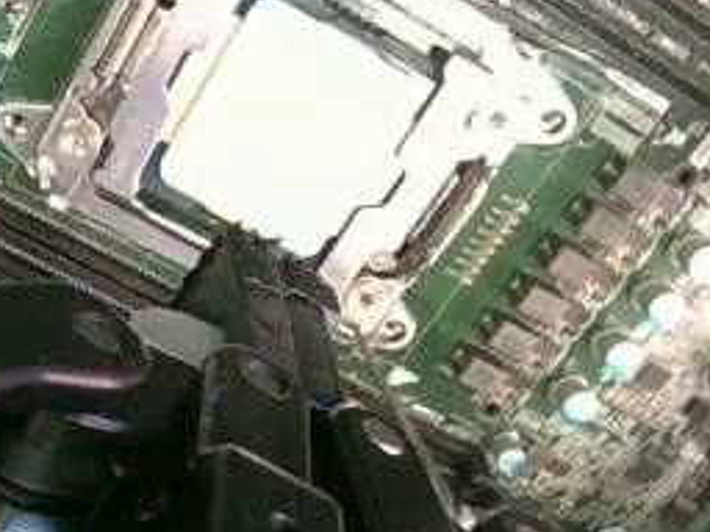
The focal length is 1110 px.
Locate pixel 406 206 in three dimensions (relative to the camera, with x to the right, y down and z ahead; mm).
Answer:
(10, -12, 233)

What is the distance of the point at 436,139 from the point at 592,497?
0.105m

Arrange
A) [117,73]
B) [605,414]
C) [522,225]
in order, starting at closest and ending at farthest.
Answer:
[117,73] < [522,225] < [605,414]

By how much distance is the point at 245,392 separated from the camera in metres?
0.114

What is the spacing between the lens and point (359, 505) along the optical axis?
111 millimetres

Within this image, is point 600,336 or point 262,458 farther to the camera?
point 600,336

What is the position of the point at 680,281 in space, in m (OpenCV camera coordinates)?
(0.070, 0.004, 0.255)

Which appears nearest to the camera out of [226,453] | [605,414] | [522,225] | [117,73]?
[226,453]

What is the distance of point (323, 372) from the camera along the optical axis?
13.6 centimetres

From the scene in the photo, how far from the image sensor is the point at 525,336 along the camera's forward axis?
250 mm

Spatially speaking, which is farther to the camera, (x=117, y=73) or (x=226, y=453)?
(x=117, y=73)

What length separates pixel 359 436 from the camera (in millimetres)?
123

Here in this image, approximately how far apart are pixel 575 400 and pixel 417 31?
0.300ft

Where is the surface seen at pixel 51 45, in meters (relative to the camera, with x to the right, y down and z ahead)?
(-0.060, -0.044, 0.216)

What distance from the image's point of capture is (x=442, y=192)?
23.4cm

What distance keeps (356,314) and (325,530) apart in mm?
152

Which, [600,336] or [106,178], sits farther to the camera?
[600,336]

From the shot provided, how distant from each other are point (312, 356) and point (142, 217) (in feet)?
0.331

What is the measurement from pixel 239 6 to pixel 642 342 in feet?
0.390

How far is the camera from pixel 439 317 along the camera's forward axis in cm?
25.2

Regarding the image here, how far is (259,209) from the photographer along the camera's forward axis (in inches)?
8.96

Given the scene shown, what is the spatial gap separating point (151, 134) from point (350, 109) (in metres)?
0.040

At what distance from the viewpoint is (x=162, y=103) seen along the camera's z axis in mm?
217
